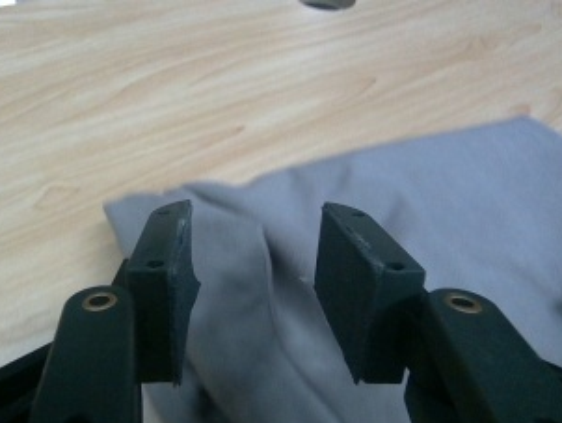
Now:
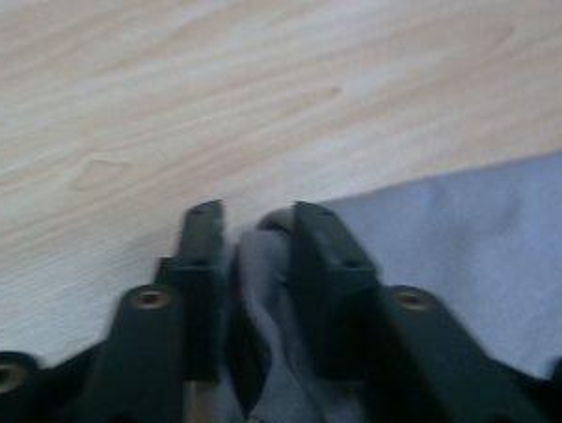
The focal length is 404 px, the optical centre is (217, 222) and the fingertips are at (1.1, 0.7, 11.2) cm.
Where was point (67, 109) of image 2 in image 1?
[31, 151]
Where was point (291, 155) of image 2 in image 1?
[205, 175]
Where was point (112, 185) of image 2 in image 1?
[66, 204]
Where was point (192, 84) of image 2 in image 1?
[130, 129]
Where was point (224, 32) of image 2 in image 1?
[155, 91]
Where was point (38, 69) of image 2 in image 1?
[8, 124]
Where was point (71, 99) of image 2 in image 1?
[34, 144]
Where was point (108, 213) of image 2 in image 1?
[63, 224]
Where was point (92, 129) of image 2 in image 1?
[50, 165]
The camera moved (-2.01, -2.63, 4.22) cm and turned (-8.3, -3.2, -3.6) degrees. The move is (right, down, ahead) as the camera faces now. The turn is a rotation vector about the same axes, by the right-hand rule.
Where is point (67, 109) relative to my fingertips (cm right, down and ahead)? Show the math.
Same point in image 1: (31, 151)
Lens distortion: small
With the camera's turn undone = (31, 151) rotated by (8.3, 3.2, 3.6) degrees = (58, 80)
Disparity in y = 80 − 109 = -29 px
Pixels from centre = 80 − 222 = -142 px
Depth = (focal length × move down − pixels from centre × move ahead) / disparity = (404 × (-2.63) − (-142) × 4.22) / (-29) = (-1062.52 − (-599.24)) / (-29) = -463.28 / (-29) = 16.0 cm
Right of the camera = (x − centre x) × depth / focal length = (67 − 217) × 16.0 / 404 = -5.9 cm
Down from the camera = (y − centre y) × depth / focal length = (109 − 222) × 16.0 / 404 = -4.5 cm
From the fingertips = (right, down, depth) − fingertips = (-5.9, -4.5, 16.0) − (1.1, 0.7, 11.2) = (-7.0, -5.2, 4.8) cm
If I closed now, would that point be between the fingertips? no
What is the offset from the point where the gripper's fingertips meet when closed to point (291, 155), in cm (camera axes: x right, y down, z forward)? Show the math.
Same point in image 1: (205, 175)
Lens distortion: small
With the camera's turn undone = (205, 175) rotated by (8.3, 3.2, 3.6) degrees = (233, 114)
Disparity in x = 233 − 291 = -58 px
Pixels from centre = 233 − 217 = 16 px
Depth = (focal length × move right − pixels from centre × move ahead) / disparity = (404 × (-2.01) − 16 × 4.22) / (-58) = (-812.04 − 67.52) / (-58) = -879.56 / (-58) = 15.2 cm
Right of the camera = (x − centre x) × depth / focal length = (291 − 217) × 15.2 / 404 = 2.8 cm
Down from the camera = (y − centre y) × depth / focal length = (155 − 222) × 15.2 / 404 = -2.5 cm
From the fingertips = (right, down, depth) − fingertips = (2.8, -2.5, 15.2) − (1.1, 0.7, 11.2) = (1.7, -3.2, 4.0) cm
If I closed now, would that point be between the fingertips? no
